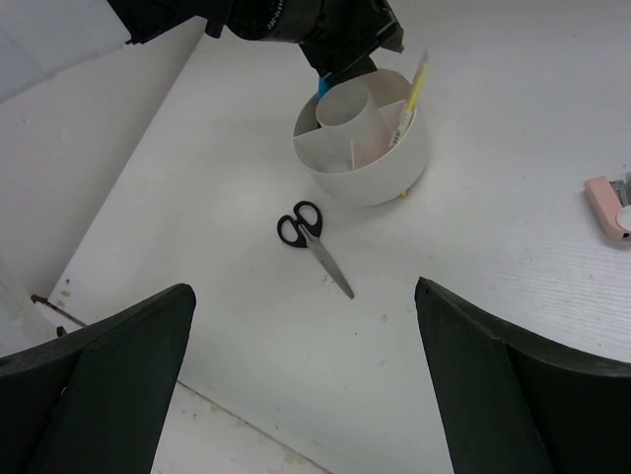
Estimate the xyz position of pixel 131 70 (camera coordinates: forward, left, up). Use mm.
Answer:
(809, 389, 355)

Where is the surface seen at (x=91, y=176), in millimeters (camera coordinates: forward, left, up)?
(780, 457, 128)

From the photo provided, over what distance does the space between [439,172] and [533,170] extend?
10.0 cm

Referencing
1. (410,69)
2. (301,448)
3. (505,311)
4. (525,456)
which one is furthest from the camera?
(410,69)

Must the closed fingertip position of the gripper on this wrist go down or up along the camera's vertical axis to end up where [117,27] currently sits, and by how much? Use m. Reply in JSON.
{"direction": "up", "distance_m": 0.142}

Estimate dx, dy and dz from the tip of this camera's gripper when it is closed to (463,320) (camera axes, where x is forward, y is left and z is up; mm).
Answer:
(-48, -43, -2)

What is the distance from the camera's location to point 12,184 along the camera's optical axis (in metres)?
0.678

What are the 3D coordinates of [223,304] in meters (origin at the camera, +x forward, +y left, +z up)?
(0.525, 0.127, -0.087)

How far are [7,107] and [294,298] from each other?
1.992 ft

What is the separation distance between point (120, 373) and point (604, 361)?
0.346 feet

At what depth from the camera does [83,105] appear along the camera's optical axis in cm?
74.8

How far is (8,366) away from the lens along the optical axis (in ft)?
0.242

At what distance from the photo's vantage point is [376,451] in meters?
0.367

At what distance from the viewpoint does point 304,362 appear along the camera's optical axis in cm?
43.8

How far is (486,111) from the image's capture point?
47.0 cm

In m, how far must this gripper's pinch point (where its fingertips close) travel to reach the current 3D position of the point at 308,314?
0.320

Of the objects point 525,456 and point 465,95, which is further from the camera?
point 465,95

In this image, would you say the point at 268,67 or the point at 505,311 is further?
the point at 268,67

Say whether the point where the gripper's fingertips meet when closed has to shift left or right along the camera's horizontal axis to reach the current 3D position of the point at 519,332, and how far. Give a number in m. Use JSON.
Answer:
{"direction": "right", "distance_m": 0.053}

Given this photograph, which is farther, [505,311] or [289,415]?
[289,415]

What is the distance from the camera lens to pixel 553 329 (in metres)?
0.345

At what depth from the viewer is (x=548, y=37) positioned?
1.555 ft

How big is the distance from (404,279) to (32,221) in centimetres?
68.9

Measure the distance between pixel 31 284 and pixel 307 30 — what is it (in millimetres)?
731

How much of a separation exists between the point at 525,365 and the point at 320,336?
15.06 inches

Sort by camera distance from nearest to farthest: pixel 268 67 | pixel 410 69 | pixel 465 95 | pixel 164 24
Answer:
pixel 164 24, pixel 465 95, pixel 410 69, pixel 268 67

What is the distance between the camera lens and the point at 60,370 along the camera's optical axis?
0.241ft
